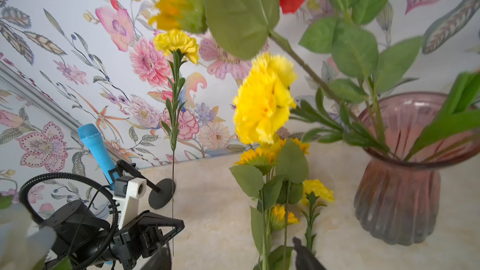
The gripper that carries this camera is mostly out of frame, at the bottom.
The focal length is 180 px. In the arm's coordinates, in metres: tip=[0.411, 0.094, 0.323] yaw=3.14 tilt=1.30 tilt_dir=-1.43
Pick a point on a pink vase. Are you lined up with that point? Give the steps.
Pink vase: at (400, 197)
Spot straight below the gripper: below the image
Error right in the image ≈ 0.151 m
Error up in the image ≈ 0.103 m
Image right, in the arm's axes = (cos(yaw), sin(yaw)) = (cos(3.14), sin(3.14)) = (-1.000, 0.002)
Image up, in the arm's axes = (-sin(yaw), cos(yaw)) = (-0.002, -1.000)
Move = error right · image right + error up · image up = 0.151 · (-1.000, 0.002) + 0.103 · (-0.002, -1.000) = (-0.151, -0.103) m
Goal = tip + move = (0.411, 0.094) + (-0.151, -0.103) = (0.260, -0.009) m
Length of the move = √((-0.151)² + (-0.103)²) = 0.183 m
Lined up (within 0.02 m)? 0.183 ≥ 0.02, so no
